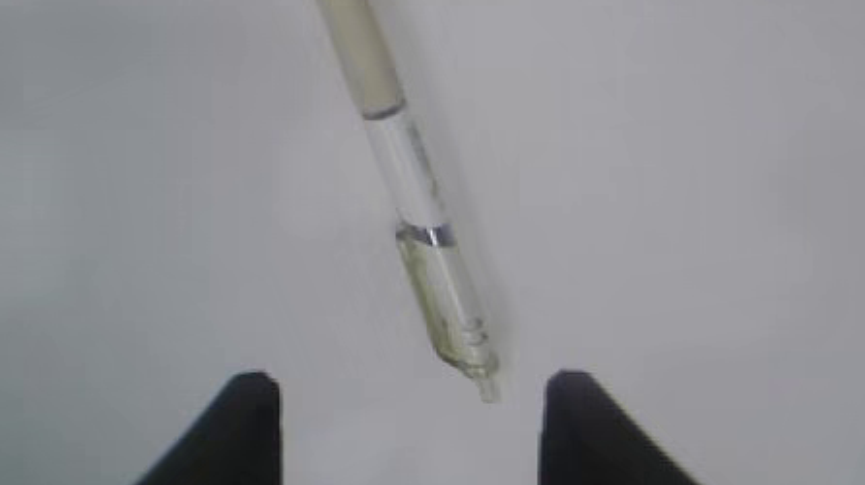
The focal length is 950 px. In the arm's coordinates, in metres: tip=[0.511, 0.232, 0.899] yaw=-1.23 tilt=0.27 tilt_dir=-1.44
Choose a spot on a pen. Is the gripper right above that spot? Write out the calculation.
Pen: pixel (390, 136)
Where the gripper would land: (272, 114)
Offset right in the image ~ 0.028 m
Offset up in the image ~ -0.005 m
Image right, in the arm's axes = (cos(yaw), sin(yaw)) = (cos(-1.23), sin(-1.23)) = (0.334, -0.942)
Image up, in the arm's axes = (-sin(yaw), cos(yaw)) = (0.942, 0.334)
Move = offset right * image right + offset up * image up = 0.028 * (0.334, -0.942) + (-0.005) * (0.942, 0.334) = (0.005, -0.028) m
Goal = tip + move = (0.511, 0.232) + (0.005, -0.028) = (0.516, 0.204) m
Distance to move = sqrt(0.005**2 + (-0.028)**2) = 0.028 m
Lined up (within 0.02 m)? 0.028 >= 0.02, so no
